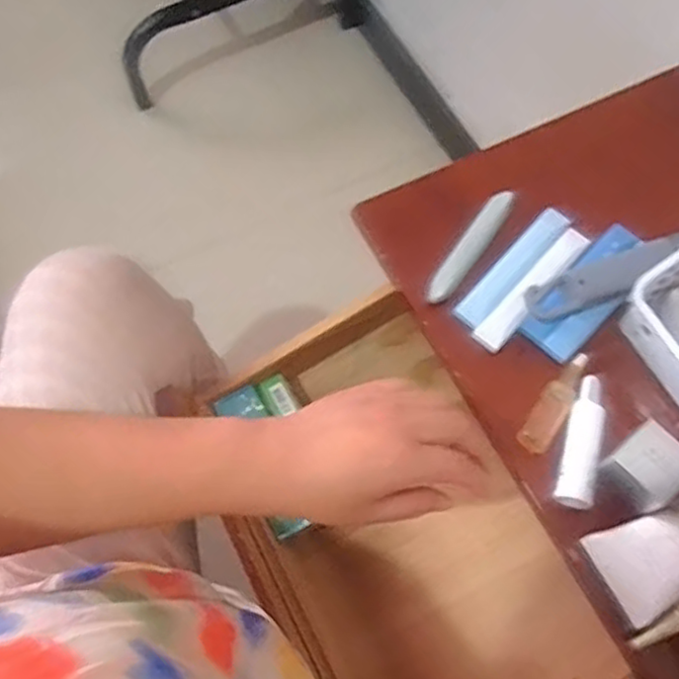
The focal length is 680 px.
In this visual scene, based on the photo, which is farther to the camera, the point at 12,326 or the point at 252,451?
the point at 12,326

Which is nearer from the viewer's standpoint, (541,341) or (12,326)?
(541,341)

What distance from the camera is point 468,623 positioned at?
1.857ft

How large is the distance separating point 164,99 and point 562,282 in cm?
99.2

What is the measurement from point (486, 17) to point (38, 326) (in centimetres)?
95.7

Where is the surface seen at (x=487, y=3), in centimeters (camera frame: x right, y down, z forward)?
(25.1, -57.0, 116.2)

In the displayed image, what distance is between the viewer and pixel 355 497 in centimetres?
39.7

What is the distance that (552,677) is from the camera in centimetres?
53.8

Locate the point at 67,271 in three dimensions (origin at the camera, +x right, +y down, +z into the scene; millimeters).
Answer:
(-231, -58, 579)

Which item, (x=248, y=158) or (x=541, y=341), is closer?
(x=541, y=341)

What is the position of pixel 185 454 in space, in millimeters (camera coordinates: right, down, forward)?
(-88, 65, 389)

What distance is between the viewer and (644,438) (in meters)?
0.456

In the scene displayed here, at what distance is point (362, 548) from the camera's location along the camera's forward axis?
0.602 m

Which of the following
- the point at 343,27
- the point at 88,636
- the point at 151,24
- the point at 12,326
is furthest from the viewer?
the point at 343,27

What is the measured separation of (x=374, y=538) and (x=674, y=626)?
24.9cm

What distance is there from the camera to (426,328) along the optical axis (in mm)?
539

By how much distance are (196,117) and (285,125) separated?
17.4 cm

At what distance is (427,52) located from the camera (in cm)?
122.6

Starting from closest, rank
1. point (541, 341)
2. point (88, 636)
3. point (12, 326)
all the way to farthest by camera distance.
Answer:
point (88, 636) → point (541, 341) → point (12, 326)

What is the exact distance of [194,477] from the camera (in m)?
0.390

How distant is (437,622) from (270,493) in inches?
10.13

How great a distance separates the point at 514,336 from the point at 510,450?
3.49 inches

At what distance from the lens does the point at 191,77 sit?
126.3 cm
